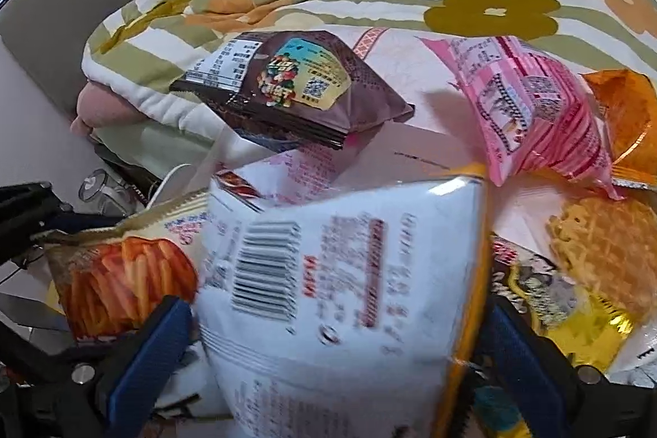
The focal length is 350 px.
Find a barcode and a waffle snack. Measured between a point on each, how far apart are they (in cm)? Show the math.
Barcode: at (265, 288), depth: about 11.3 cm
Waffle snack: at (612, 247), depth: about 14.1 cm
Difference across the image: about 17.5 cm
Depth difference = 14.1 - 11.3 = 2.8 cm
Distance = sqrt(difference across the image^2 + depth difference^2) = sqrt(17.5^2 + 2.8^2) = 17.7 cm
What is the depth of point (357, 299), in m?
0.097
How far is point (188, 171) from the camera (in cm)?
23.7
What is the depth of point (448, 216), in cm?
8.9
